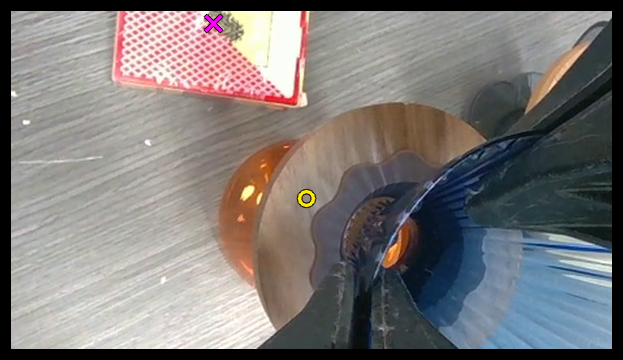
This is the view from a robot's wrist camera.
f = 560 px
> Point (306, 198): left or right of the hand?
left
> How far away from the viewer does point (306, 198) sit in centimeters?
17.8
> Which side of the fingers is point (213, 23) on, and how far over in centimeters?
left 7.5
